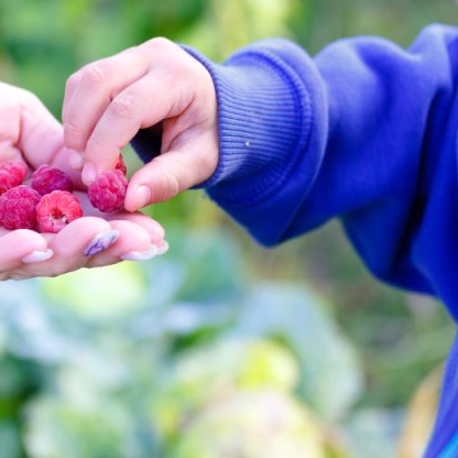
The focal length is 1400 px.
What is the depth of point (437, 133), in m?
0.621
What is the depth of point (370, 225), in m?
0.645
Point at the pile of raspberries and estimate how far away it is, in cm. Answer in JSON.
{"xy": [36, 196], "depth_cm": 57.7}
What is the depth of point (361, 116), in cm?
61.8
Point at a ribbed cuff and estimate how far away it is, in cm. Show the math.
Pixel: (253, 126)
Endpoints: (250, 204), (258, 52)
Apparent size = √((258 - 250)² + (204 - 52)²) = 152 px
Physical size ≈ 6.5 cm
Distance = focal length × physical size / apparent size = 1400 × 6.5 / 152 = 59.9 cm
